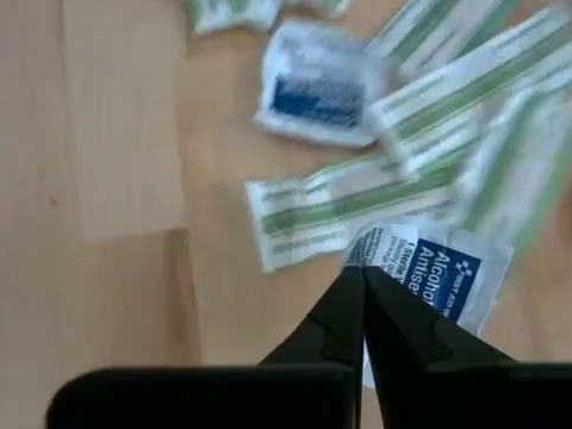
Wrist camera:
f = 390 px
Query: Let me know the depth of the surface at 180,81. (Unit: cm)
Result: about 16.1 centimetres
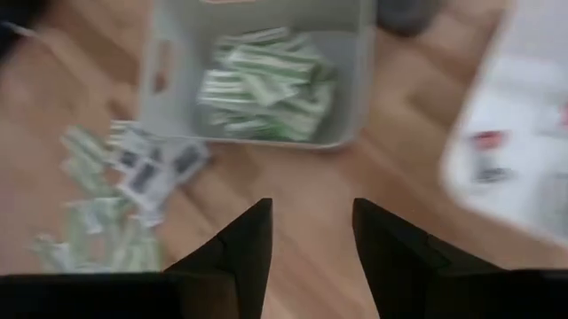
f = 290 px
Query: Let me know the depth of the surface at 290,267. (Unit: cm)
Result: about 28.5 centimetres
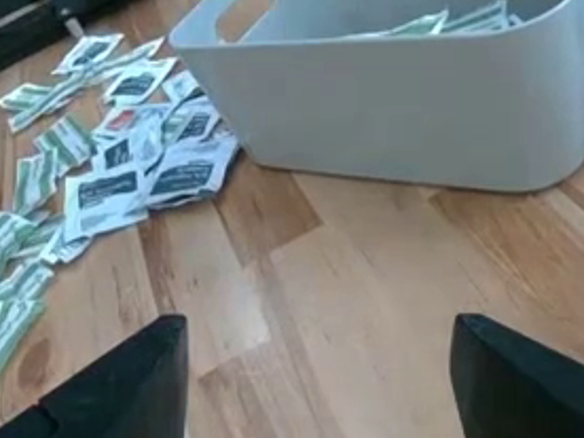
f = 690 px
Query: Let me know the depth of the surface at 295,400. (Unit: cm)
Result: about 25.4 centimetres
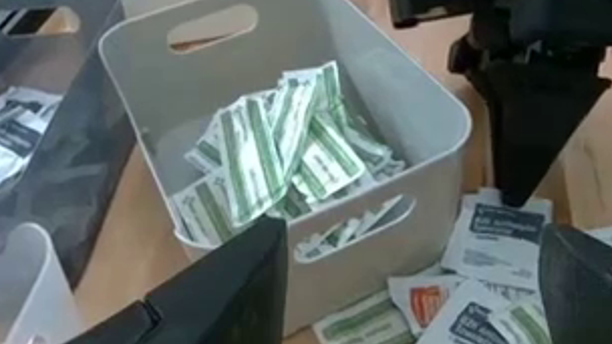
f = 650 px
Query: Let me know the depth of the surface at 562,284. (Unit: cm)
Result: about 9.4 centimetres
